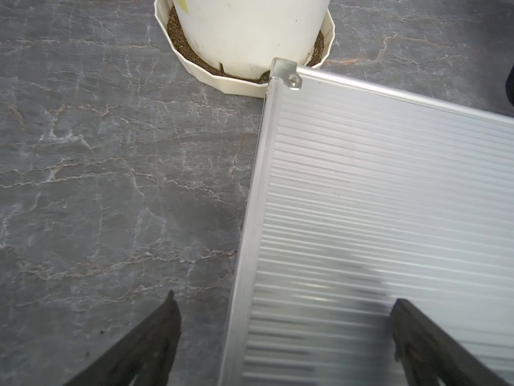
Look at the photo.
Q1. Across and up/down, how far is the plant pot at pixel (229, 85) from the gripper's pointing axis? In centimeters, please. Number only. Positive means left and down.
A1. (4.3, -8.0)

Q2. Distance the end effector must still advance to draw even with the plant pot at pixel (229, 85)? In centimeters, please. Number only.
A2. 14.0

